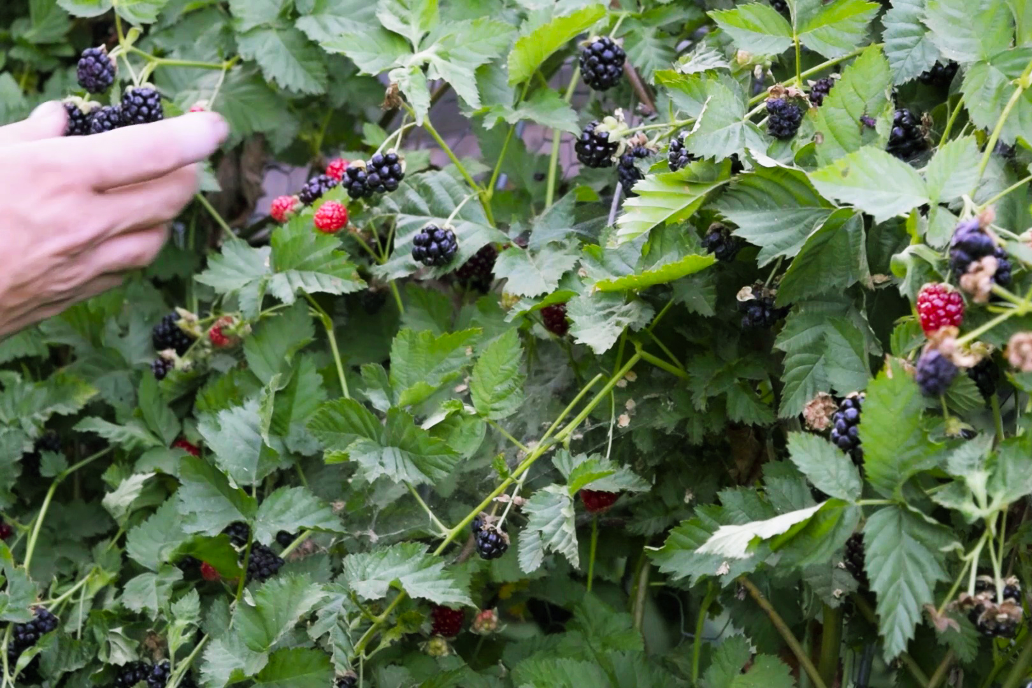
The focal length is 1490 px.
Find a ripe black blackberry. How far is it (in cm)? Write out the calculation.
Location: (848, 427)
Opposite edges: (848, 396), (852, 459)
Apparent span = √((852 - 848)² + (459 - 396)²) = 63 px
Physical span ≈ 2.6 cm
Depth = focal length × physical span / apparent span = 1490 × 2.6 / 63 = 61.5 cm
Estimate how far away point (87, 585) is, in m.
0.88
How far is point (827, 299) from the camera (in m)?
0.67
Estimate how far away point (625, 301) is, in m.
0.71
